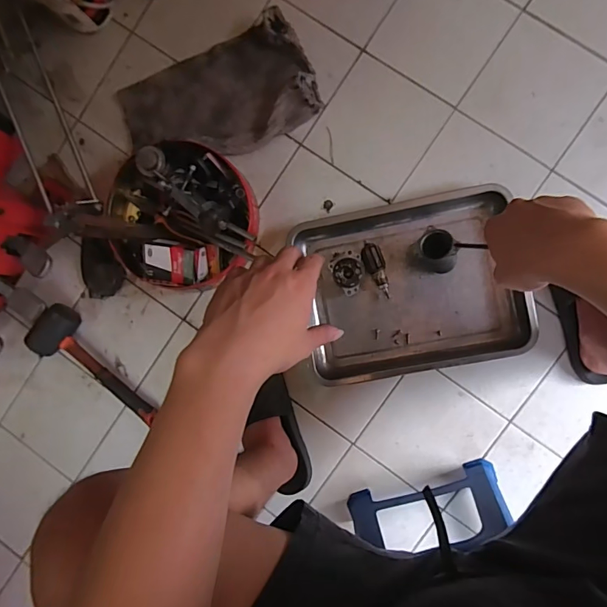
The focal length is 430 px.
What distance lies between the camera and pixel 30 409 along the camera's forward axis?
87.9cm

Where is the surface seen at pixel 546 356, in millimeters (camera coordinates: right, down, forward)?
(420, 91, 724)

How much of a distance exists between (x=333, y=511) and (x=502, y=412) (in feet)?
1.151

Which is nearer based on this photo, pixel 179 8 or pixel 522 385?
pixel 522 385

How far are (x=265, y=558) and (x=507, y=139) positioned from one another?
727mm

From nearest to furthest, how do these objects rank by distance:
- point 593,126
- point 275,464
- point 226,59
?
point 275,464
point 593,126
point 226,59

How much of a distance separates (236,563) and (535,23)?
904mm

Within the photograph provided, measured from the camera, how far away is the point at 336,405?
2.547ft

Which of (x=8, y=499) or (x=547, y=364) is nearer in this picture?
(x=547, y=364)

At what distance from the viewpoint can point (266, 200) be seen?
0.815 metres

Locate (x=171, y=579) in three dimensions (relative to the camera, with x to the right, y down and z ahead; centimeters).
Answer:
(-8.3, 17.4, 26.9)

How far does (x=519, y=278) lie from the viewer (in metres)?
0.367

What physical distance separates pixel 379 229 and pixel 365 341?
20.1 cm

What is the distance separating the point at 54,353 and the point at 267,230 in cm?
46.7

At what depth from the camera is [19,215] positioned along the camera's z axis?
849mm

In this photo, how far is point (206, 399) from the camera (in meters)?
0.283

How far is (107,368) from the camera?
0.829 m

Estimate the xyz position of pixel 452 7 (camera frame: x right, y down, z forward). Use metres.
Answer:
(0.260, -0.512, 0.769)

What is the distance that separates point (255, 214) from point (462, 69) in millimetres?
439

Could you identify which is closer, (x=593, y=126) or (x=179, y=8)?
(x=593, y=126)

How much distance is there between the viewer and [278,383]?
0.764m

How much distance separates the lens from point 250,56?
0.795m

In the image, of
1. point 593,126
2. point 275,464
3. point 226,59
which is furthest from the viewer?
point 226,59
